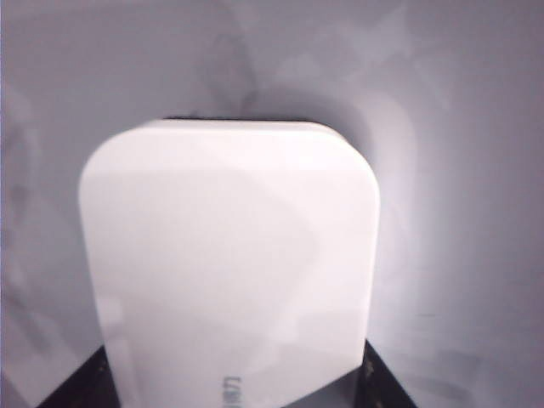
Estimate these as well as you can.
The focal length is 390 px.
What's the distance from my viewpoint to the eraser at 230,255?
=> 0.083 meters
Estimate the real-world distance between point 151,138 and the eraser at 230,255.
=> 0.029 meters
For this image, is point 114,370 less than 0.04 meters away from the camera? Reply YES or NO.
=> NO
